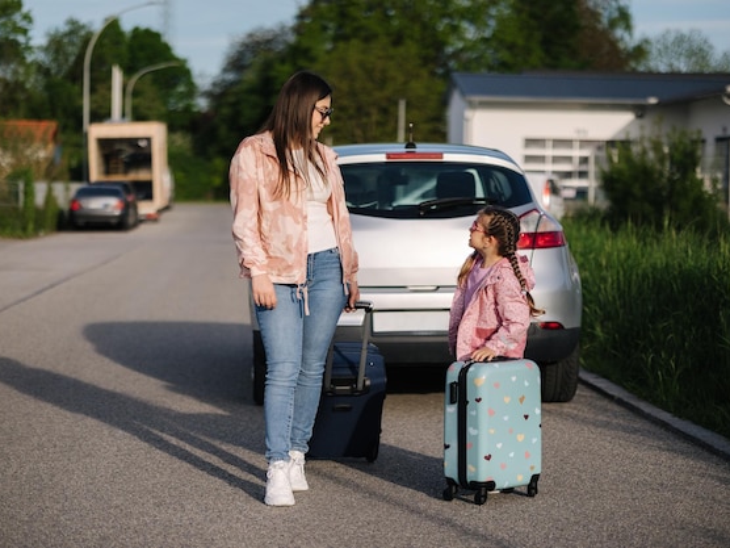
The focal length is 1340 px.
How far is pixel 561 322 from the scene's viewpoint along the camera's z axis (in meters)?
7.90

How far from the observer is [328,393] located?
6.29 meters

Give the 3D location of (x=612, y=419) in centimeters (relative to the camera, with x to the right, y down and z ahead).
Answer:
(145, 85, 782)

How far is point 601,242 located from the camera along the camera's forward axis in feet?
44.3

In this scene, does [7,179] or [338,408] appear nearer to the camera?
[338,408]

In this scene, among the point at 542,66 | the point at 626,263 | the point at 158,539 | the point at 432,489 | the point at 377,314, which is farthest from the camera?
the point at 542,66

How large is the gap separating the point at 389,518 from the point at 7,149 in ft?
116

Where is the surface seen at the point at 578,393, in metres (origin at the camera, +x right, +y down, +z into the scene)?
(1.42, 0.79, 8.87)

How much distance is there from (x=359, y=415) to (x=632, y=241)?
275 inches

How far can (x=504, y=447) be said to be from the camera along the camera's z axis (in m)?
5.66

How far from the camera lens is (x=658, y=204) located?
1922 cm

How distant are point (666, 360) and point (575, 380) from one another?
99 cm

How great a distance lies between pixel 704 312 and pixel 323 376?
3.92m

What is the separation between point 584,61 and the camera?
79399 mm

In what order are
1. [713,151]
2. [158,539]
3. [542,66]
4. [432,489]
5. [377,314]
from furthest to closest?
[542,66] > [713,151] > [377,314] > [432,489] > [158,539]

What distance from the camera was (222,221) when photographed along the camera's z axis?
45.7m

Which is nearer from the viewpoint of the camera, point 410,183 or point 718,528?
point 718,528

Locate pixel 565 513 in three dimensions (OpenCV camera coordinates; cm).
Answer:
(82, 98, 549)

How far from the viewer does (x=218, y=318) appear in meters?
14.0

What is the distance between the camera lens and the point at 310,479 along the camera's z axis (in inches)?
244

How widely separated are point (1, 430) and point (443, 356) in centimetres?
252

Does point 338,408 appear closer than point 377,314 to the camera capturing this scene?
Yes

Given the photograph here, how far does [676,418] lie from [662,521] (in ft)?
8.10
